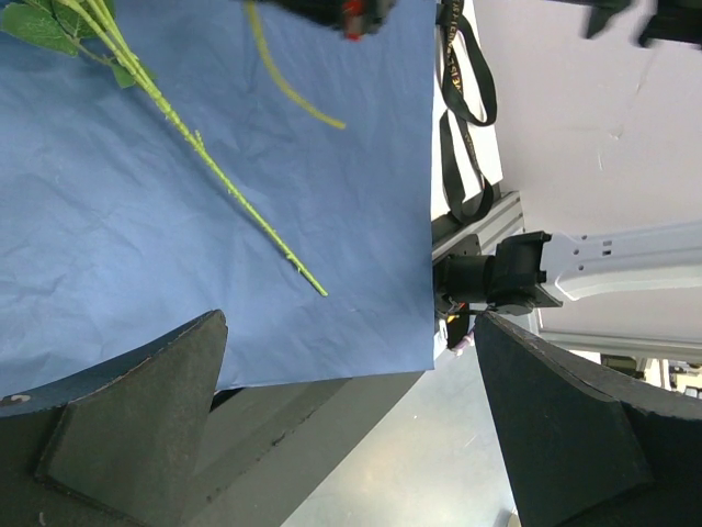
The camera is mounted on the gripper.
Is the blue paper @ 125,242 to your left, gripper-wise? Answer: Yes
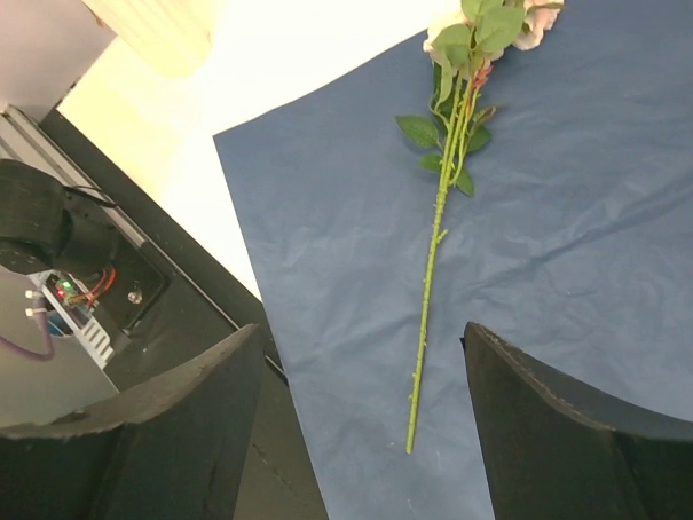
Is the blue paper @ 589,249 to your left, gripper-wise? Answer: No
